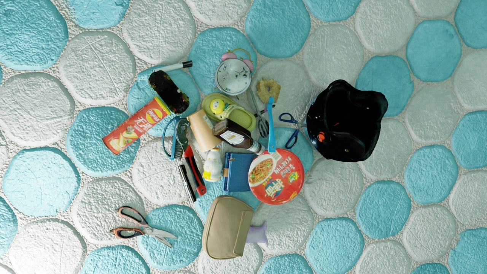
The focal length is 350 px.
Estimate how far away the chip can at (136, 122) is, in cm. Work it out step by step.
Edges: (108, 148), (165, 104)
Real size across the view ≈ 22.5 cm
Size in pixels = √((165 - 108)² + (148 - 104)²) = 72 px
Depth = focal length · real size / size in pixels = 350 · 22.5 / 72 = 109.4 cm
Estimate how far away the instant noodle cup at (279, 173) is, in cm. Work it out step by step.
Edges: (276, 148), (276, 205)
Real size across the view ≈ 19.2 cm
Size in pixels = 205 - 148 = 57 px
Depth = focal length · real size / size in pixels = 350 · 19.2 / 57 = 117.9 cm
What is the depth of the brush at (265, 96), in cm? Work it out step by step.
Edges: (274, 80), (268, 151)
Real size across the view ≈ 23.5 cm
Size in pixels = √((274 - 268)² + (151 - 80)²) = 71 px
Depth = focal length · real size / size in pixels = 350 · 23.5 / 71 = 115.8 cm
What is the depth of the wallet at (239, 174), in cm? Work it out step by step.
Edges: (239, 152), (239, 191)
Real size across the view ≈ 13.1 cm
Size in pixels = 191 - 152 = 39 px
Depth = focal length · real size / size in pixels = 350 · 13.1 / 39 = 117.6 cm
